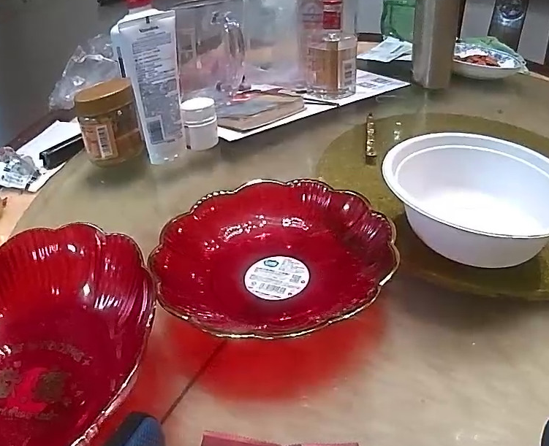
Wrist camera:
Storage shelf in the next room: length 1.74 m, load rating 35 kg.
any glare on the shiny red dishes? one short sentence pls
Yes, there are small bright reflections on their glossy surfaces.
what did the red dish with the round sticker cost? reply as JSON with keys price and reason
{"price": null, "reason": "can't tell the price from the photo"}
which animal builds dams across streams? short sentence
Beavers build dams across streams.
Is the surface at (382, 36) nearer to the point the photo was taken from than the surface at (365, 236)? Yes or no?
No
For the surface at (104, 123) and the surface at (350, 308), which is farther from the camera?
The surface at (104, 123)
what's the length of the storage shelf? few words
1.74 m
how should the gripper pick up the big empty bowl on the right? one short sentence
Pinch its rim gently, since the thin wall could flex or dent if squeezed hard.
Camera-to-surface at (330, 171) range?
43.6 cm
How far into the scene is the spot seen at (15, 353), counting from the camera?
26.5 cm
